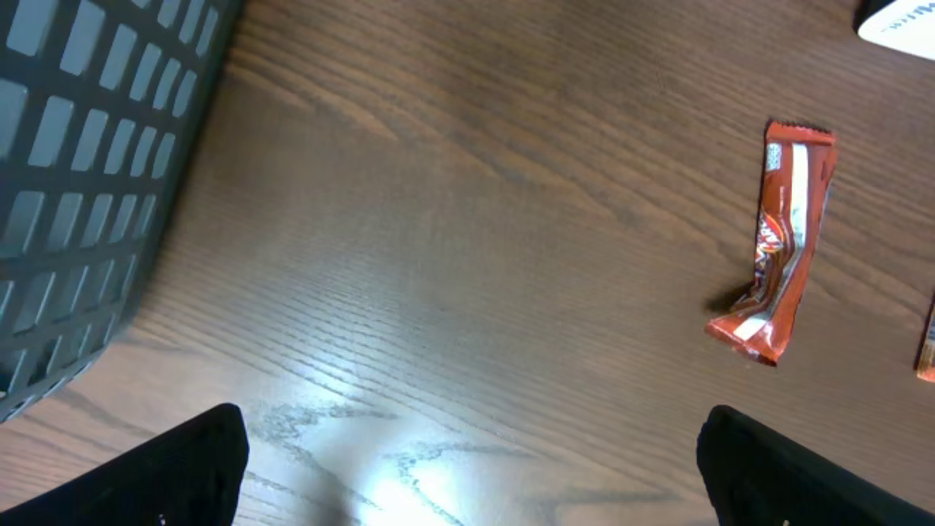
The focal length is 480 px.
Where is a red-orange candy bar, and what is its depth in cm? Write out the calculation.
Position in the image: (754, 328)
Edges: (741, 352), (810, 129)
Span in pixels = sqrt((810 - 741)^2 + (352 - 129)^2) = 233 px
Actual span: about 17.0 cm
Distance = focal length * actual span / span in pixels = 480 * 17.0 / 233 = 35.0 cm
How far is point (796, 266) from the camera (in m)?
0.330
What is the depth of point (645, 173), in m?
0.339
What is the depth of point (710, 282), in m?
0.350
